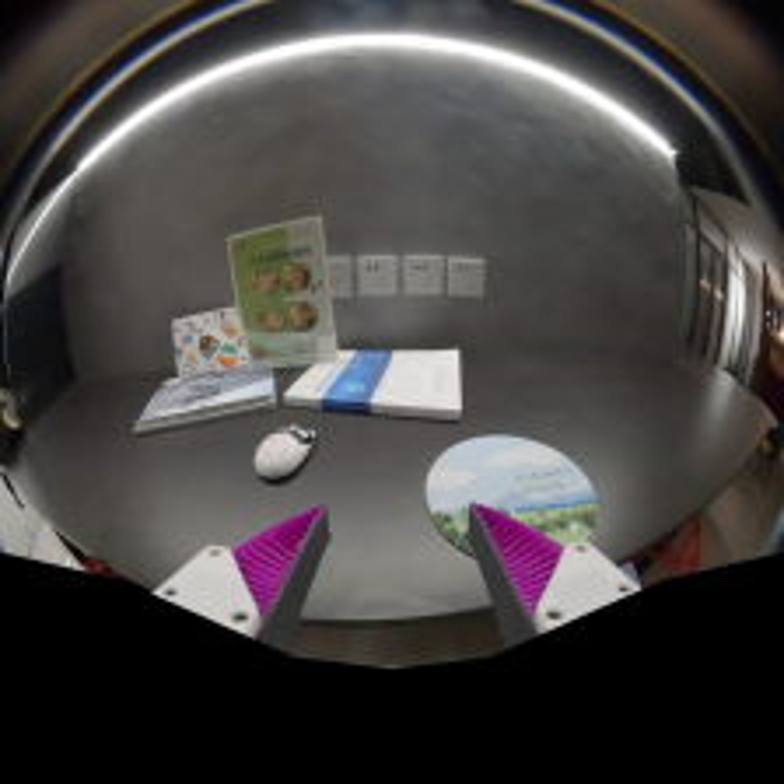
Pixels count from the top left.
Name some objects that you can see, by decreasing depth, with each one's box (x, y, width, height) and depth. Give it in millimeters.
- white wall socket: [448, 256, 38, 42], 671 mm
- white wall socket: [402, 256, 42, 38], 661 mm
- white wall socket: [357, 256, 42, 42], 655 mm
- white wall socket: [326, 256, 28, 42], 640 mm
- white patterned card: [172, 308, 76, 70], 638 mm
- green menu sign: [228, 217, 108, 151], 570 mm
- white box with blue band: [284, 350, 178, 70], 545 mm
- gray book: [133, 368, 143, 66], 511 mm
- white computer mouse: [256, 424, 59, 56], 348 mm
- round landscape mouse pad: [427, 434, 171, 122], 335 mm

